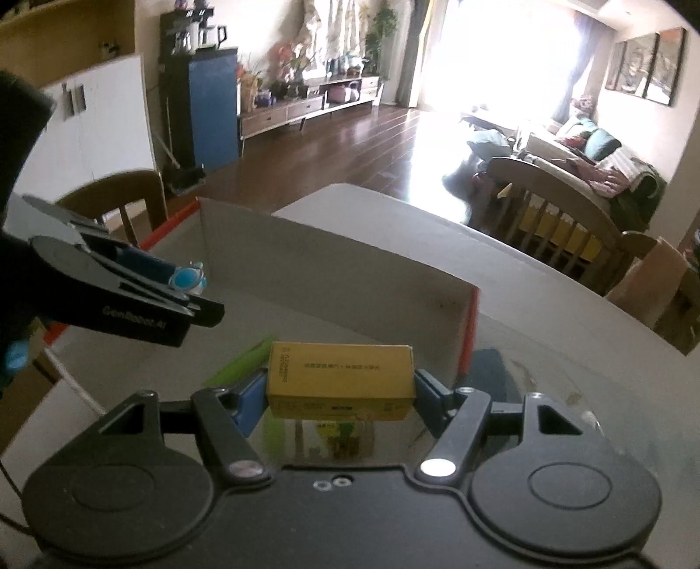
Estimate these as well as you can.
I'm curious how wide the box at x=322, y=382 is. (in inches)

1.3

